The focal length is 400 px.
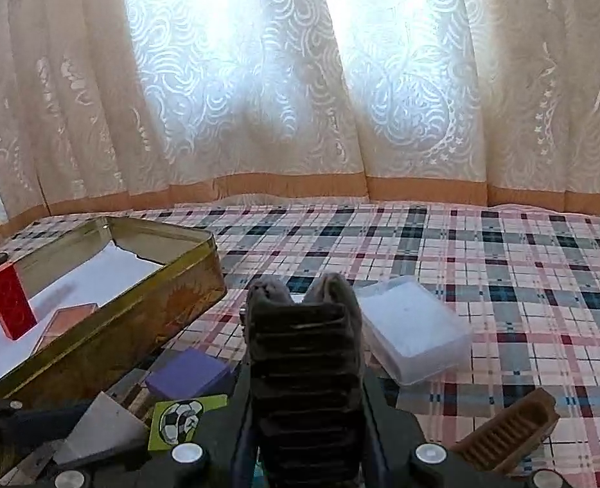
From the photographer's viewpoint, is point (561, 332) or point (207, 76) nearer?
point (561, 332)

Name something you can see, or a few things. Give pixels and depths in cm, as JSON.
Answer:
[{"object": "dark comb", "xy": [510, 433], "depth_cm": 15.0}]

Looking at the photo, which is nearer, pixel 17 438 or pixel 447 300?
pixel 17 438

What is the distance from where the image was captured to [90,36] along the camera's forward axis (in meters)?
0.451

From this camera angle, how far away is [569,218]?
0.376 metres

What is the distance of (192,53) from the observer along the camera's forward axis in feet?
1.519

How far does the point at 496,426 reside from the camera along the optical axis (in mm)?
155

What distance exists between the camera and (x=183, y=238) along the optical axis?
1.119 ft

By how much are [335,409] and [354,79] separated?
0.406m

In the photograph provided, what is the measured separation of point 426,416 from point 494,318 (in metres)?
0.103

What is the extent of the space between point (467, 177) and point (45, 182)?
69.8cm

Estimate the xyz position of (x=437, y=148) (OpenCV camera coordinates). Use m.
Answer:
(0.155, -0.110, 0.420)

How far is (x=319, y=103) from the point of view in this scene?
1.419 ft

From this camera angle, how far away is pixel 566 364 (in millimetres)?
197

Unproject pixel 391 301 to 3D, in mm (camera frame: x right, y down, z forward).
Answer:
(59, 37, 249)

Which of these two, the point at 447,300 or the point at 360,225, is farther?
the point at 360,225

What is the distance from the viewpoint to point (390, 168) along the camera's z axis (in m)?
0.458

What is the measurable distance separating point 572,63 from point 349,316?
1.386 feet
